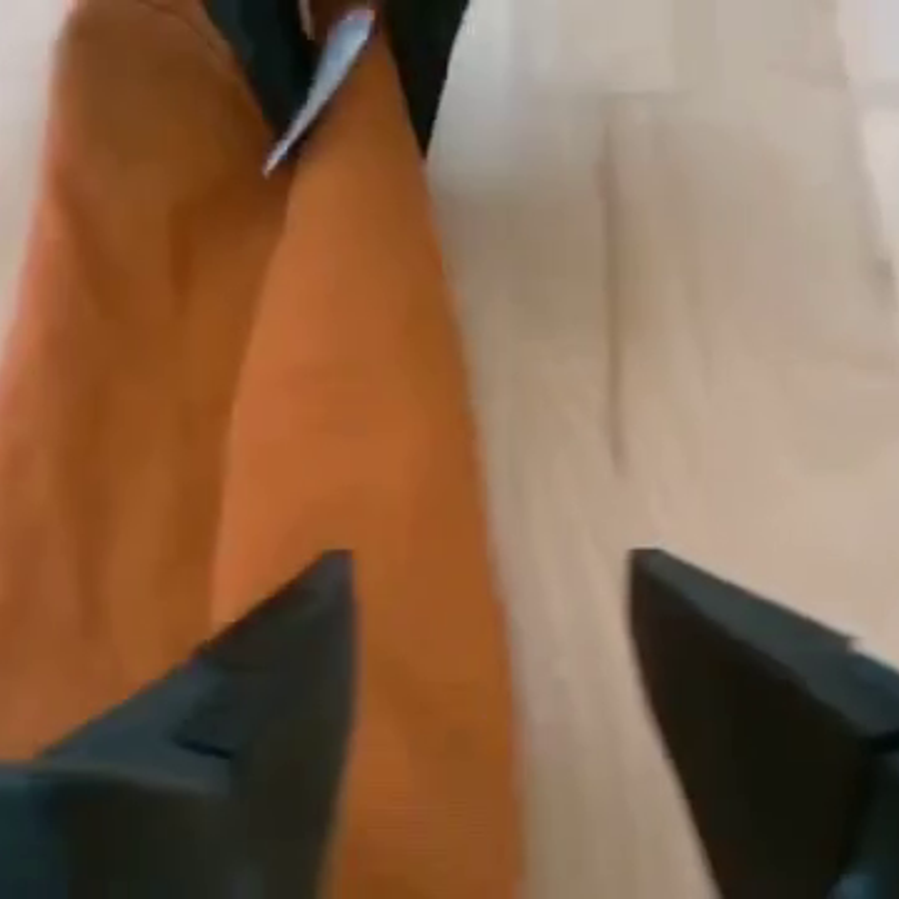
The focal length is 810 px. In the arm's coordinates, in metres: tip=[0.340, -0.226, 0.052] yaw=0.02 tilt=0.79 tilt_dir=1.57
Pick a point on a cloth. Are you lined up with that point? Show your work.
Cloth: at (225, 435)
Spot straight below the gripper: (464, 668)
Offset right in the image ~ -0.051 m
Offset up in the image ~ 0.052 m
Image right, in the arm's axes = (cos(yaw), sin(yaw)) = (cos(0.02), sin(0.02)) = (1.000, 0.020)
Image up, in the arm's axes = (-sin(yaw), cos(yaw)) = (-0.020, 1.000)
Move = offset right * image right + offset up * image up = -0.051 * (1.000, 0.020) + 0.052 * (-0.020, 1.000) = (-0.052, 0.051) m
New position = tip + move = (0.340, -0.226) + (-0.052, 0.051) = (0.288, -0.175) m
Length of the move = sqrt((-0.052)**2 + 0.051**2) = 0.073 m
Lined up (within 0.02 m)? 0.073 >= 0.02, so no
